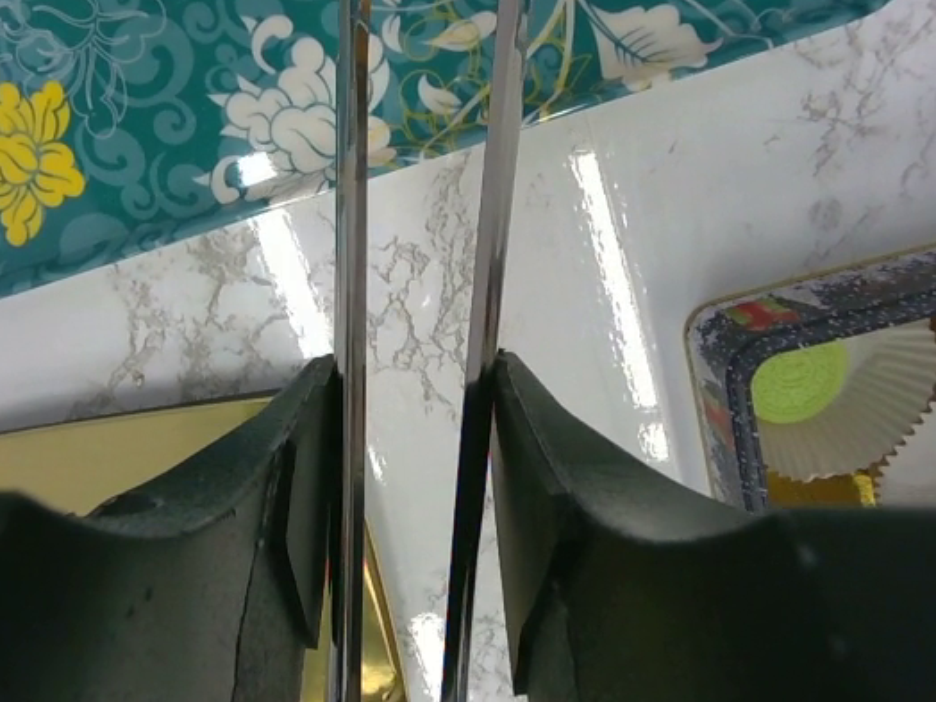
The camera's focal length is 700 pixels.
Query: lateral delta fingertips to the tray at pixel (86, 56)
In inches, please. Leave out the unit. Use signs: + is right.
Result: -4.7
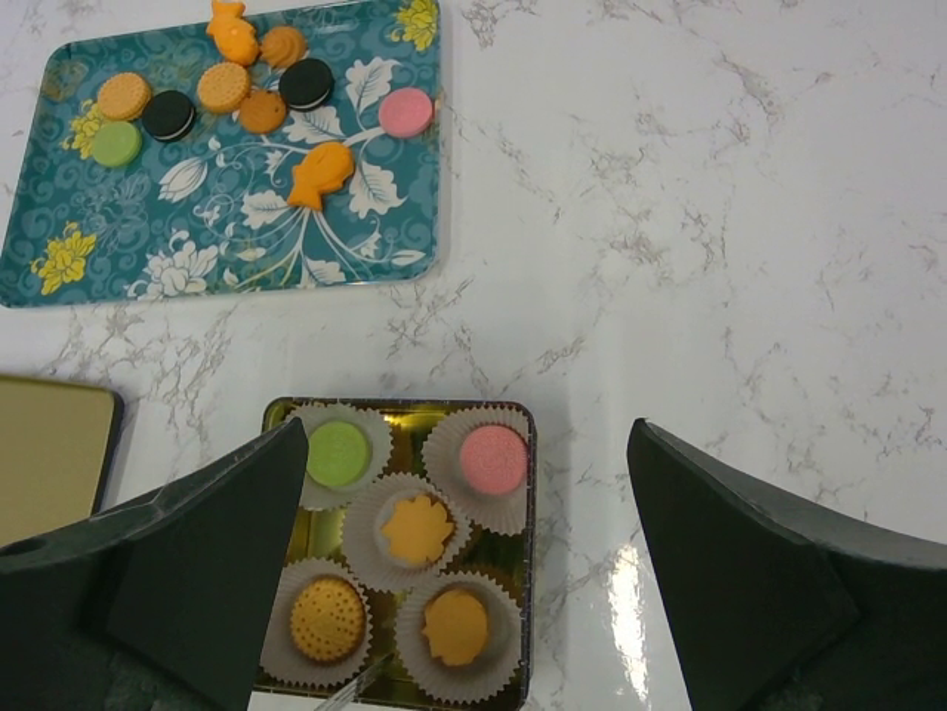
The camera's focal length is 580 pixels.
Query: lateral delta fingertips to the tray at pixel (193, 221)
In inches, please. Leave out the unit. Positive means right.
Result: -8.8
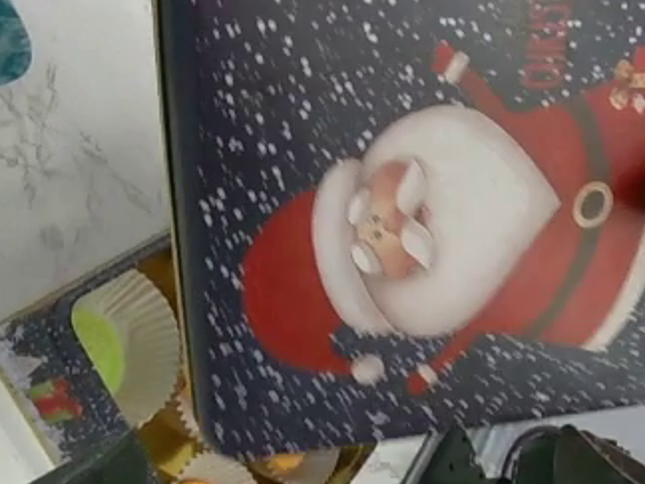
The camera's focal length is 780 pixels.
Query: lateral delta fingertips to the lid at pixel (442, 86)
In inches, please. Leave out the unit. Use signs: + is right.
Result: +0.9
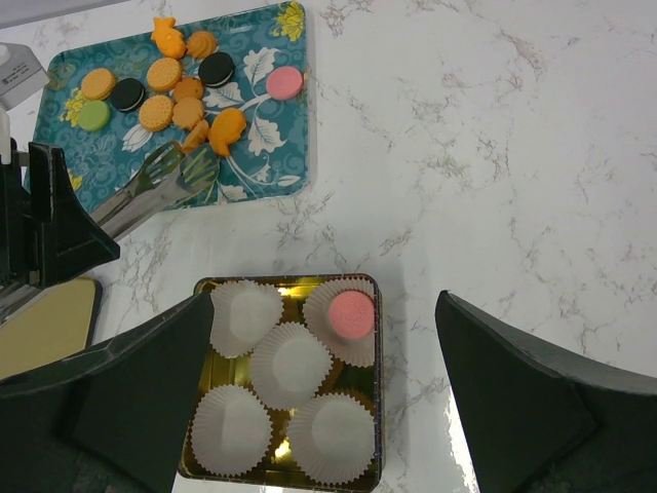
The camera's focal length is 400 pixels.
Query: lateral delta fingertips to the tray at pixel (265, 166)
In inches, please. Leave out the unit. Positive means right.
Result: -2.6
